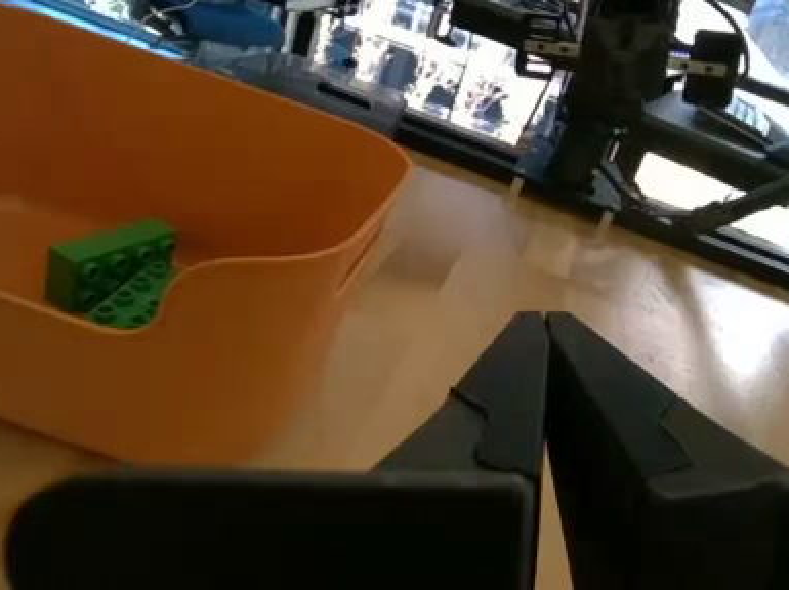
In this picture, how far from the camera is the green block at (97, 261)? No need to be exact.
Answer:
I'd say 34 centimeters.
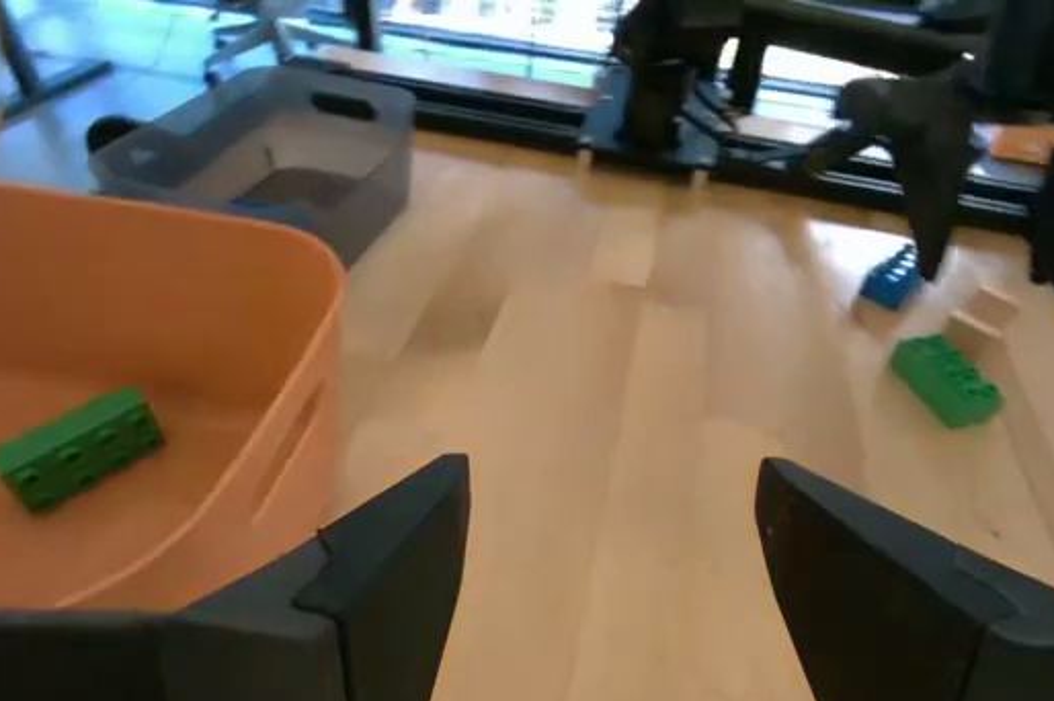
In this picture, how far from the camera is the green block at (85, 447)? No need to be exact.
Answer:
I'd say 31 centimeters.
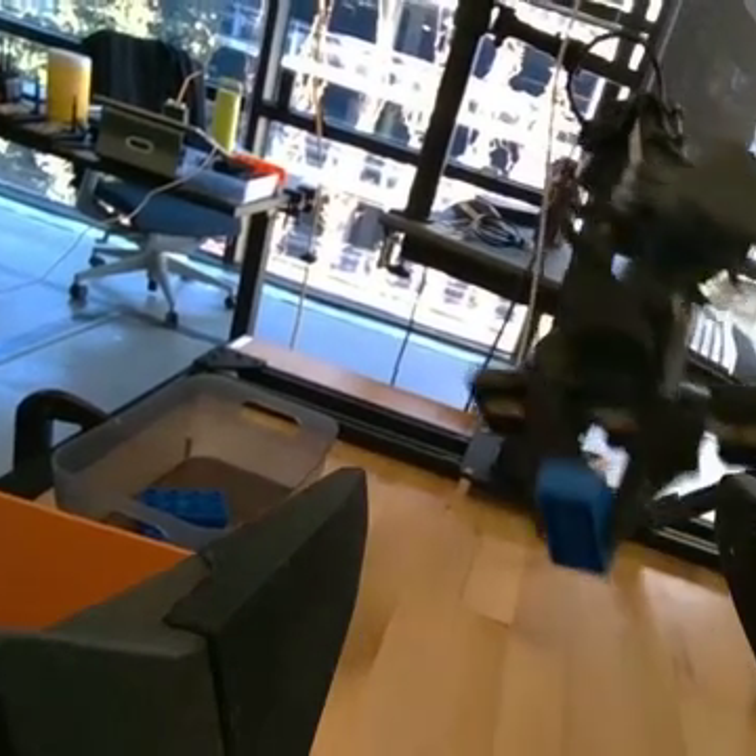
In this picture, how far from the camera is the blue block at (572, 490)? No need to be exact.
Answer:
I'd say 38 centimeters.
